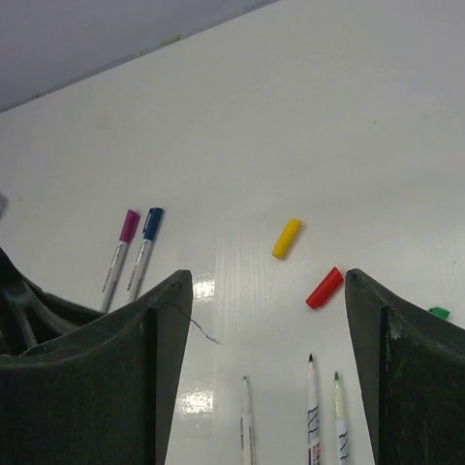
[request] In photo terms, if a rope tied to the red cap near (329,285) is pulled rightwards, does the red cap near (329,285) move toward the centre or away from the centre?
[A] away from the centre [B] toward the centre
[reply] A
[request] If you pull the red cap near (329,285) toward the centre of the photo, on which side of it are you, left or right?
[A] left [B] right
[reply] A
